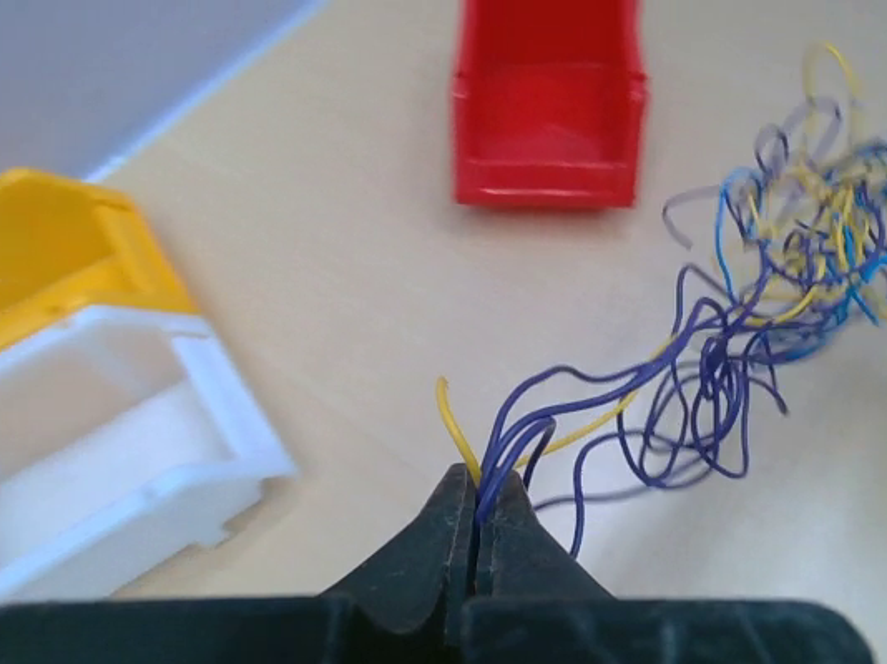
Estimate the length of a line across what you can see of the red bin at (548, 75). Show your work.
Physical size ≈ 12.4 cm
Opposite edges: (454, 103), (645, 103)
Apparent size = 645 − 454 = 191 px
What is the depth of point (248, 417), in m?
0.35
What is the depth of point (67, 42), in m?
0.42
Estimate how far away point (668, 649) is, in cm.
3.2
